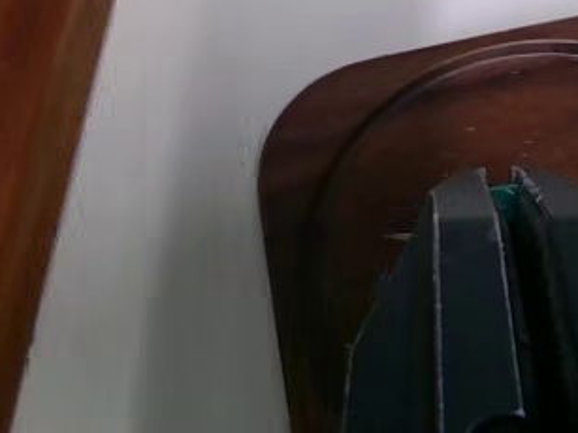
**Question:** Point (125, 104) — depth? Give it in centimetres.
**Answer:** 16.5 centimeters

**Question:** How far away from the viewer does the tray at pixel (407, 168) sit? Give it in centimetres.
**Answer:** 14.4 centimeters

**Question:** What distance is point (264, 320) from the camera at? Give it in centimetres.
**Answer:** 13.7 centimeters

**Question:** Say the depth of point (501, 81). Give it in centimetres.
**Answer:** 15.2 centimeters

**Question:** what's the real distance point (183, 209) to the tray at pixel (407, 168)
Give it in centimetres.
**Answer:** 4.5 centimeters

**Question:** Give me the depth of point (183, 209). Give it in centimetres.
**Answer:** 15.1 centimeters

